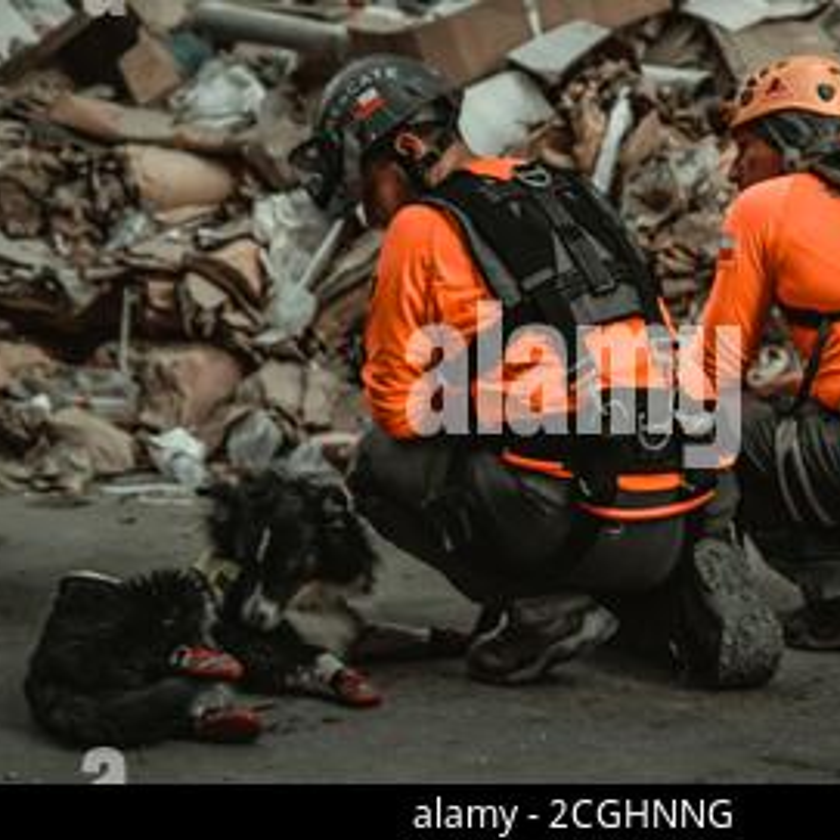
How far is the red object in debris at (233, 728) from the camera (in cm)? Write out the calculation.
Edge pixels: (194, 726), (264, 726)
True size ≈ 13.9 cm
Apparent size = 264 − 194 = 70 px
Focal length ≈ 1900 px
Distance = focal length × true size / apparent size = 1900 × 13.9 / 70 = 377.3 cm
